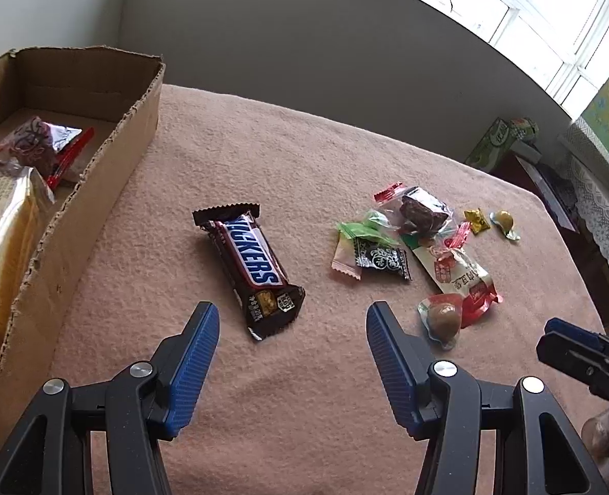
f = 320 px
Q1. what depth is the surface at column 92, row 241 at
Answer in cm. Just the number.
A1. 14.4

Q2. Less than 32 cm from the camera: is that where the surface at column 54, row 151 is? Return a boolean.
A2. True

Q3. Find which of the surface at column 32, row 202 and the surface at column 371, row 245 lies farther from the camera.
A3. surface at column 371, row 245

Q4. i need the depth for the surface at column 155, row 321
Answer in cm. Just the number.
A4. 14.4

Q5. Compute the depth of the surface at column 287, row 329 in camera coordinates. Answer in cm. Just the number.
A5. 17.1

